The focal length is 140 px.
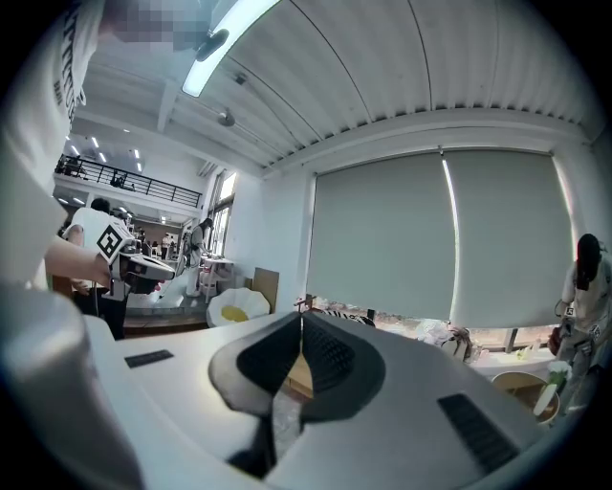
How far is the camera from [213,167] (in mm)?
5591

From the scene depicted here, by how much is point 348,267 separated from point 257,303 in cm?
141.4

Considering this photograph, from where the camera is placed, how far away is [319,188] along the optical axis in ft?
6.874

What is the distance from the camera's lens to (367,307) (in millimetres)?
1464

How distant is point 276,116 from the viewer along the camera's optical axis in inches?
56.70

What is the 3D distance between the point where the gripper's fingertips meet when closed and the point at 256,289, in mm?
2493

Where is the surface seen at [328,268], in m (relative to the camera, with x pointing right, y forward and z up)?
(0.316, 1.839, -0.317)

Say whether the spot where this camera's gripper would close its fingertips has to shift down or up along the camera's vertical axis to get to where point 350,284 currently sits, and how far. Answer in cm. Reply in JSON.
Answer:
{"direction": "down", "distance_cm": 42.8}

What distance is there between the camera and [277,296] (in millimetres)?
2052

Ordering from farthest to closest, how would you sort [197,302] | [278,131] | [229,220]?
[229,220] > [197,302] > [278,131]

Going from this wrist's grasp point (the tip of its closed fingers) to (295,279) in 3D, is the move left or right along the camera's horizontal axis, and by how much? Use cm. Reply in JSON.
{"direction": "left", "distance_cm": 10.0}

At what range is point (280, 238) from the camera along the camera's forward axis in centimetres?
217.8

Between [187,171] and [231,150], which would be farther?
[187,171]

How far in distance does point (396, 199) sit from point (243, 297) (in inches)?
97.92

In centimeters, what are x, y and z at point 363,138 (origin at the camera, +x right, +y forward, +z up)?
(71.2, 142.8, 125.7)

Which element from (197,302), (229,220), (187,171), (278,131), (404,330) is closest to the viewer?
(404,330)

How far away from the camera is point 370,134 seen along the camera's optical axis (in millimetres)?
1364

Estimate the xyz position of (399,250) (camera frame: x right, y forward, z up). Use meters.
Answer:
(0.990, 1.348, -0.066)

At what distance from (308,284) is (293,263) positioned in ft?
1.225

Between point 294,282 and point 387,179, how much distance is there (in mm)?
1752

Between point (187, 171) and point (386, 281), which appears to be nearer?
point (386, 281)

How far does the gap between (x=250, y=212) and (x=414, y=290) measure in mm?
2977

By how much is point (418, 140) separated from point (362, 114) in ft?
2.290

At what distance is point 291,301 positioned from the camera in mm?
1884

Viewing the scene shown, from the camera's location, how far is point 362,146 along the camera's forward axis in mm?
1539

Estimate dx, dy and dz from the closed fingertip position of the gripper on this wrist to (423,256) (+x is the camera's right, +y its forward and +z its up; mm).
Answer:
(1184, 1087, -76)
